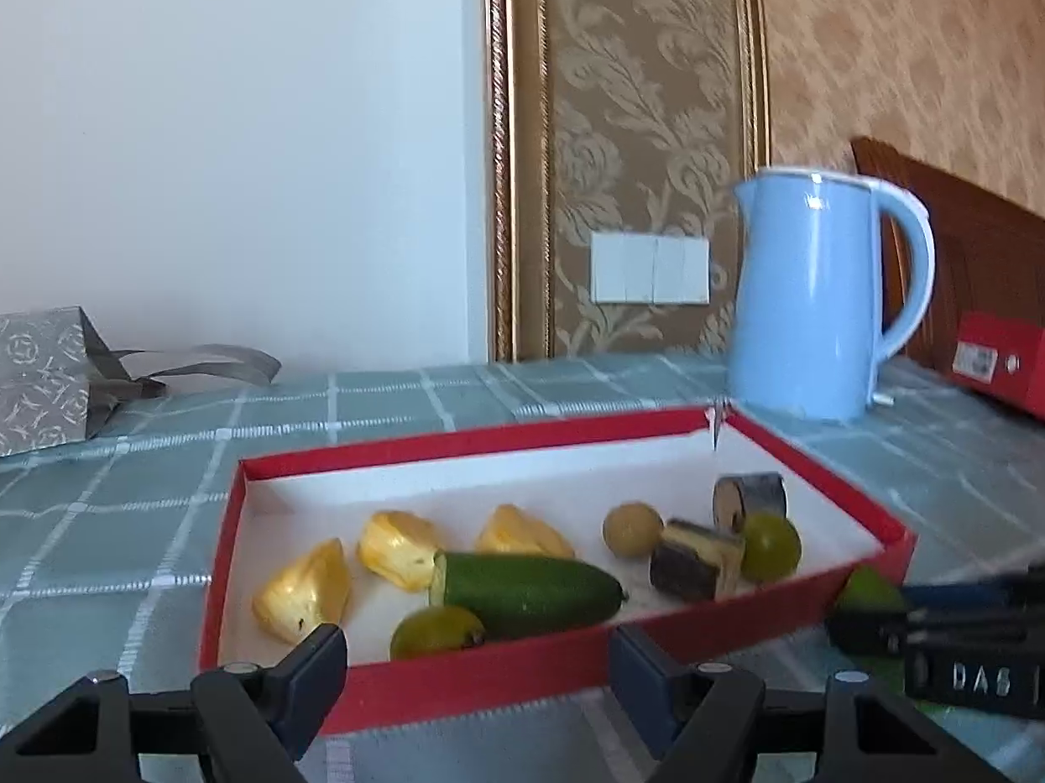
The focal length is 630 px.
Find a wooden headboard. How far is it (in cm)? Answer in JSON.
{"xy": [996, 277], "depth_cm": 87.7}
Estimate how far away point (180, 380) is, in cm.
60.3
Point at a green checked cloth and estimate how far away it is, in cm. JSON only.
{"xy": [45, 569], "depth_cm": 29.4}
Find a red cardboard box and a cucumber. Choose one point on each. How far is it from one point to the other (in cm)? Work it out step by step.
Red cardboard box: at (1005, 345), depth ≈ 53.9 cm
Cucumber: at (516, 595), depth ≈ 23.3 cm
Difference in the image plane ≈ 65.3 cm
Depth difference = 53.9 − 23.3 = 30.6 cm
Straight-line distance = √(difference in the image plane² + depth difference²) = √(65.3² + 30.6²) = 72.1 cm
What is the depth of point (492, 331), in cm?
74.5
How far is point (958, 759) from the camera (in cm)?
5.8
